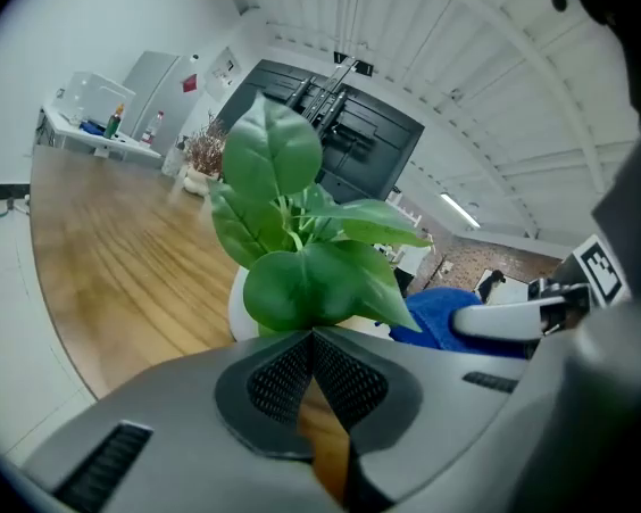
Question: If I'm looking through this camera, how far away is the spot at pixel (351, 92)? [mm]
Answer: 746 millimeters

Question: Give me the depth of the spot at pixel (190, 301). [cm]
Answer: 15.6 centimeters

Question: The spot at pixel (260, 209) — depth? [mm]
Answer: 114 millimeters

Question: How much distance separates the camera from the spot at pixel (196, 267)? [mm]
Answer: 209 millimeters

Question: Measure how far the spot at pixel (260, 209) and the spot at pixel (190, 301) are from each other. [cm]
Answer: 13.7 centimeters

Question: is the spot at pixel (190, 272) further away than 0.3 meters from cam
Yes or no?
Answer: no

